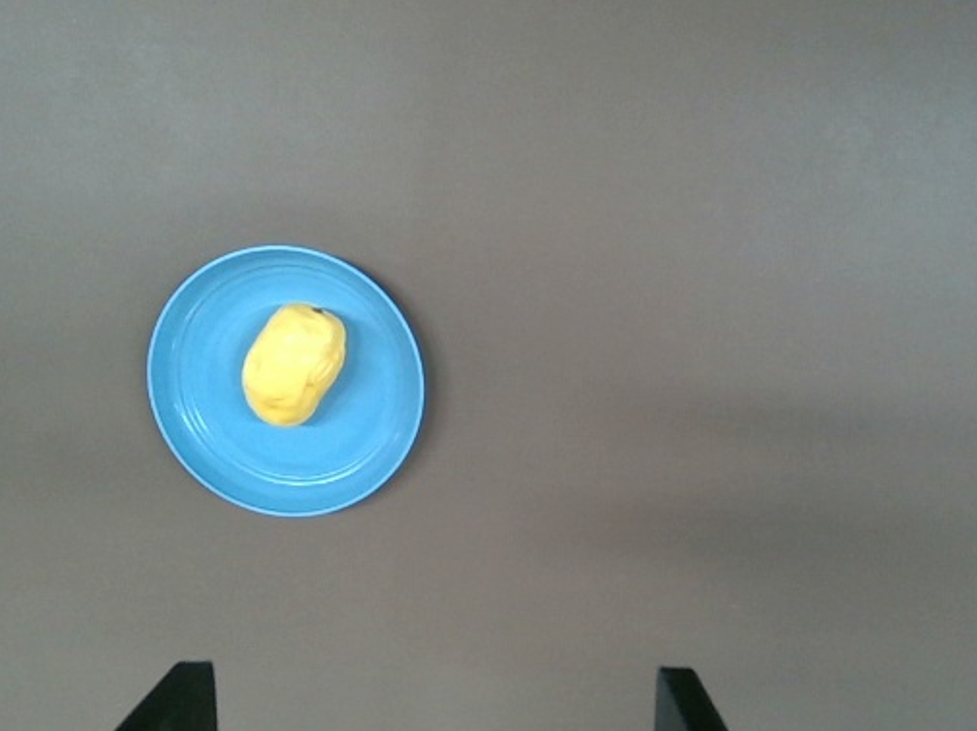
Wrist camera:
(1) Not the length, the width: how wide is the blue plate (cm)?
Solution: It measures about 20.0 cm.
